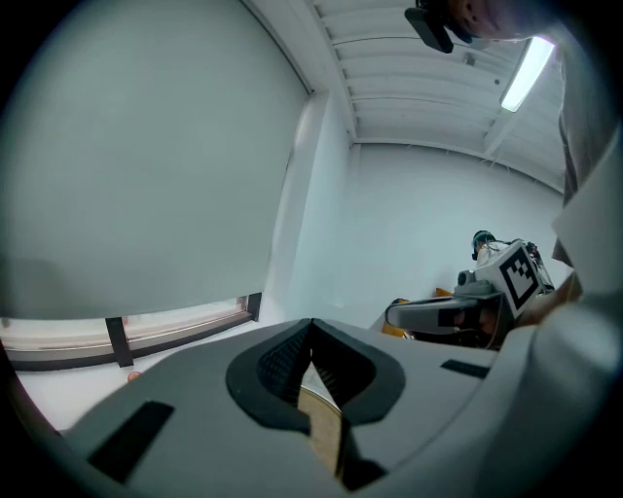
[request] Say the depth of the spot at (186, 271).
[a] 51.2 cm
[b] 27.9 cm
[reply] [a]
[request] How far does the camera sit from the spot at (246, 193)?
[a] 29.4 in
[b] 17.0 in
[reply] [a]
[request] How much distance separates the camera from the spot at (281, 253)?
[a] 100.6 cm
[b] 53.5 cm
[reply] [a]
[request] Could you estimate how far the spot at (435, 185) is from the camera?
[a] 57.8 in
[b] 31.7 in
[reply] [a]
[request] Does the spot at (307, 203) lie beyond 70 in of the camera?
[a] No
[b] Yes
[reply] [a]
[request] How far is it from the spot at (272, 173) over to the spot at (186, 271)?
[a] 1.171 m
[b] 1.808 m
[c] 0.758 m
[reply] [c]
